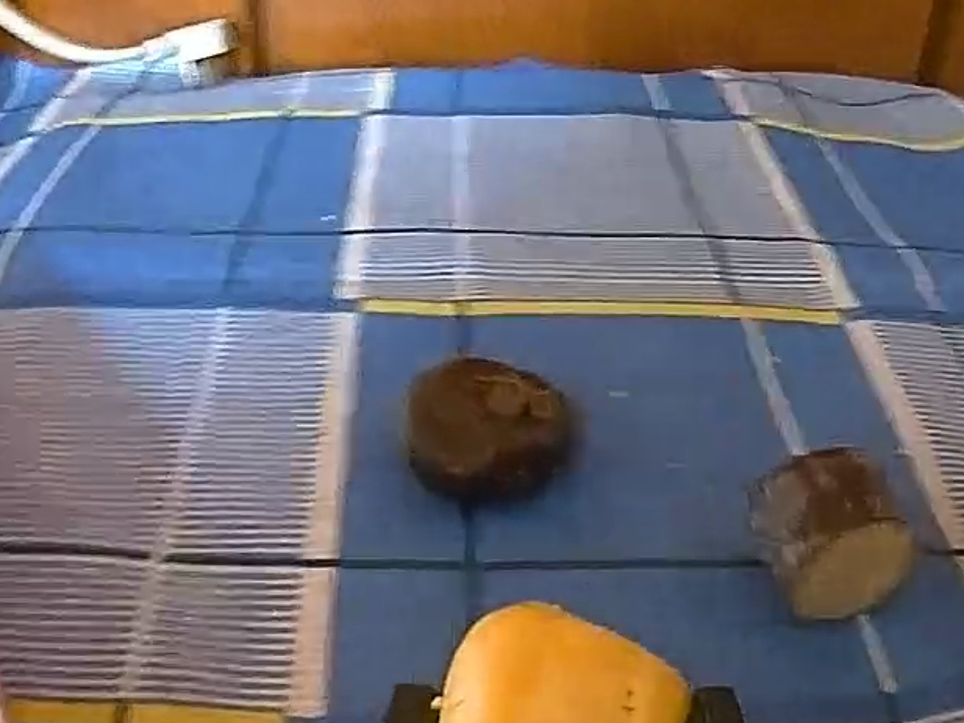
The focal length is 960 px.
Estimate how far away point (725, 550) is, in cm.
24.3
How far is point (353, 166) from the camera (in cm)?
37.5
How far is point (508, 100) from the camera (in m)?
0.429
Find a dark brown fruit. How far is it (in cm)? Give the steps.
Pixel: (491, 433)
Endpoints: (407, 429), (575, 429)
Size in the image = 575 - 407 = 168 px
Physical size ~ 4.3 cm
Distance from the camera = focal length * physical size / size in the image = 960 * 4.3 / 168 = 24.6 cm
